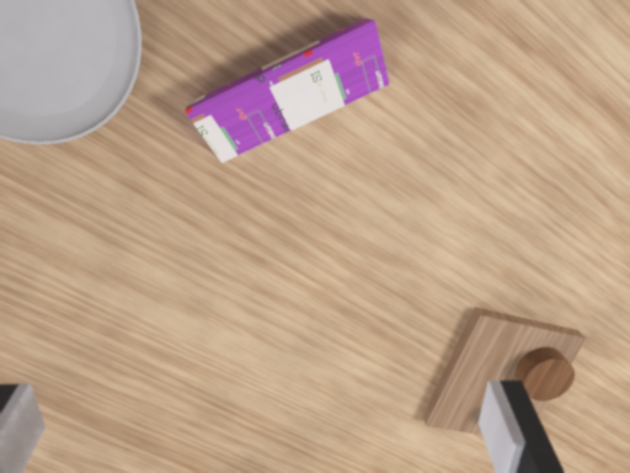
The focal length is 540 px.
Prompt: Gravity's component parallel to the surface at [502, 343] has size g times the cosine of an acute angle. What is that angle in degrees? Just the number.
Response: 90

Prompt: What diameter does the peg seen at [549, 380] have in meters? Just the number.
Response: 0.043

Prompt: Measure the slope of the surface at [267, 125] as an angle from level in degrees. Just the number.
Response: 33

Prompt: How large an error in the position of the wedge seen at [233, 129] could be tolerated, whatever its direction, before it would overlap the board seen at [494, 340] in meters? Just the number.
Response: 0.196

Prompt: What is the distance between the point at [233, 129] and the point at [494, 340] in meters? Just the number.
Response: 0.269

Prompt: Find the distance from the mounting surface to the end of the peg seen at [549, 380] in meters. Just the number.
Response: 0.017

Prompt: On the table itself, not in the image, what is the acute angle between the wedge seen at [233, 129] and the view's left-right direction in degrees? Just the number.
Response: 24

